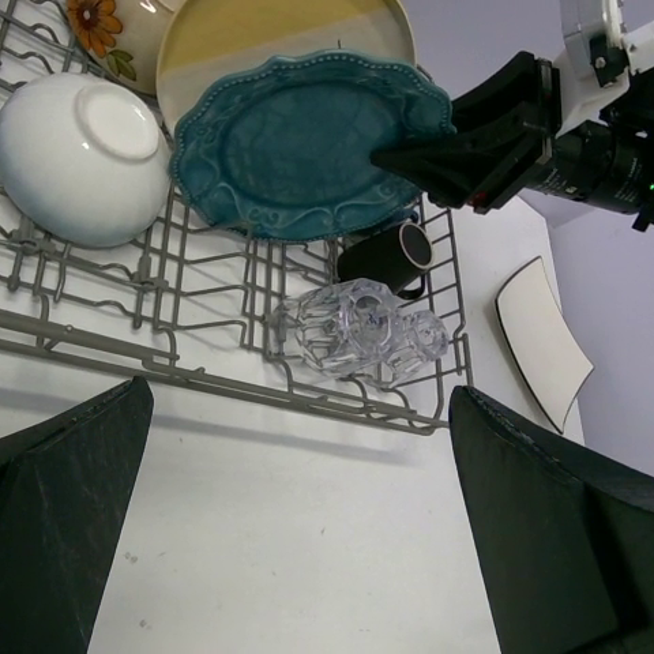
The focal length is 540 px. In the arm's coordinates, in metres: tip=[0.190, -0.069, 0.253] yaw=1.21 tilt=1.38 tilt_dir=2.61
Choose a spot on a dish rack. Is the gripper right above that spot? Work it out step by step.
Dish rack: at (168, 307)
Spot straight below the gripper: (31, 484)
Error right in the image ≈ 0.067 m
Error up in the image ≈ 0.142 m
Image right, in the arm's axes = (cos(yaw), sin(yaw)) = (cos(1.21), sin(1.21)) = (0.353, 0.936)
Image up, in the arm's axes = (-sin(yaw), cos(yaw)) = (-0.936, 0.353)
Move = error right × image right + error up × image up = 0.067 × (0.353, 0.936) + 0.142 × (-0.936, 0.353) = (-0.109, 0.113) m
New position = tip + move = (0.190, -0.069) + (-0.109, 0.113) = (0.081, 0.044) m
Length of the move = √((-0.109)² + 0.113²) = 0.157 m
Lined up (within 0.02 m)? 0.157 ≥ 0.02, so no
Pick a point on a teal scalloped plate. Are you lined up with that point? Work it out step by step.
Teal scalloped plate: at (271, 164)
Spot straight below the gripper: (31, 484)
Error right in the image ≈ 0.087 m
Error up in the image ≈ 0.234 m
Image right, in the arm's axes = (cos(yaw), sin(yaw)) = (cos(1.21), sin(1.21)) = (0.353, 0.936)
Image up, in the arm's axes = (-sin(yaw), cos(yaw)) = (-0.936, 0.353)
Move = error right × image right + error up × image up = 0.087 × (0.353, 0.936) + 0.234 × (-0.936, 0.353) = (-0.188, 0.164) m
New position = tip + move = (0.190, -0.069) + (-0.188, 0.164) = (0.002, 0.095) m
Length of the move = √((-0.188)² + 0.164²) = 0.249 m
Lined up (within 0.02 m)? 0.249 ≥ 0.02, so no
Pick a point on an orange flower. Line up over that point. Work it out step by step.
Orange flower: at (93, 21)
Spot straight below the gripper: (31, 484)
Error right in the image ≈ -0.046 m, after correcting for the viewing angle (in raw pixels, the point is right of the landing spot)
Error up in the image ≈ 0.326 m
Image right, in the arm's axes = (cos(yaw), sin(yaw)) = (cos(1.21), sin(1.21)) = (0.353, 0.936)
Image up, in the arm's axes = (-sin(yaw), cos(yaw)) = (-0.936, 0.353)
Move = error right × image right + error up × image up = -0.046 × (0.353, 0.936) + 0.326 × (-0.936, 0.353) = (-0.321, 0.072) m
New position = tip + move = (0.190, -0.069) + (-0.321, 0.072) = (-0.131, 0.003) m
Length of the move = √((-0.321)² + 0.072²) = 0.329 m
Lined up before the move (within 0.02 m)? 0.329 ≥ 0.02, so no
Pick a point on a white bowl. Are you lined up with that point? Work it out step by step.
White bowl: at (81, 153)
Spot straight below the gripper: (31, 484)
Error right in the image ≈ -0.035 m, after correcting for the viewing angle (in raw pixels, the point is right of the landing spot)
Error up in the image ≈ 0.186 m
Image right, in the arm's axes = (cos(yaw), sin(yaw)) = (cos(1.21), sin(1.21)) = (0.353, 0.936)
Image up, in the arm's axes = (-sin(yaw), cos(yaw)) = (-0.936, 0.353)
Move = error right × image right + error up × image up = -0.035 × (0.353, 0.936) + 0.186 × (-0.936, 0.353) = (-0.186, 0.033) m
New position = tip + move = (0.190, -0.069) + (-0.186, 0.033) = (0.004, -0.036) m
Length of the move = √((-0.186)² + 0.033²) = 0.189 m
Lined up (within 0.02 m)? 0.189 ≥ 0.02, so no
